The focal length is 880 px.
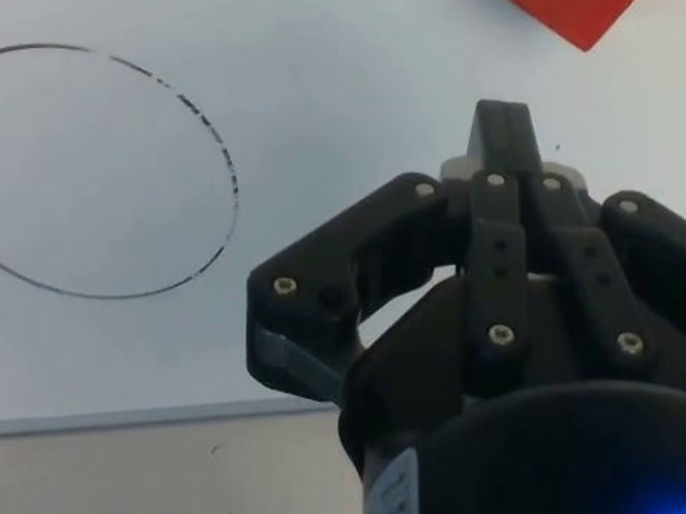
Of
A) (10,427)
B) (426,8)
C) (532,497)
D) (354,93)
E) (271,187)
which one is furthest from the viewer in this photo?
(10,427)

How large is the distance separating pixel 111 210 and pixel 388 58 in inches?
6.49

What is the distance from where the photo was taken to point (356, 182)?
44.5 centimetres

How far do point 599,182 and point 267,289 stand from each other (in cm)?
32.0

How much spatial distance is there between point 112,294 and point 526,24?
10.49 inches

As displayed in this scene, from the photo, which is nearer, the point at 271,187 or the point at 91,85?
the point at 91,85

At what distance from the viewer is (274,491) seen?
24.61 inches

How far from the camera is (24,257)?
485 mm

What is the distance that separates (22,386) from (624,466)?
1.656 feet

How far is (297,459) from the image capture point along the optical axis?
59.8 centimetres

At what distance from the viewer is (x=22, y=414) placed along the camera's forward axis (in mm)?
571

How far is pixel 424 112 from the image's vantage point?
0.418 metres

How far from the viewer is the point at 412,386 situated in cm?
13.5

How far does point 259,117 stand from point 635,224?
0.271 m

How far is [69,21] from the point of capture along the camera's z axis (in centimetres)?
39.7

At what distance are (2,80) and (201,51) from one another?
0.094m

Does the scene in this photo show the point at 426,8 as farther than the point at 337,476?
No

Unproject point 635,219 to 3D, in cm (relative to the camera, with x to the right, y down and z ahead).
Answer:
(6.0, -0.8, 17.9)

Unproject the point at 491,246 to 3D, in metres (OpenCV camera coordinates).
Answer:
(0.027, -0.002, 0.158)

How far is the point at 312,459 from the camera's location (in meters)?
0.597

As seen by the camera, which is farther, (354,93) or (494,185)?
(354,93)

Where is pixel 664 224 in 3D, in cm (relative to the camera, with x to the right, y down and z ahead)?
(6.5, -0.6, 17.5)

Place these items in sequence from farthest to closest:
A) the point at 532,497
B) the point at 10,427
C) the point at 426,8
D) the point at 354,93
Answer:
the point at 10,427 > the point at 354,93 > the point at 426,8 > the point at 532,497
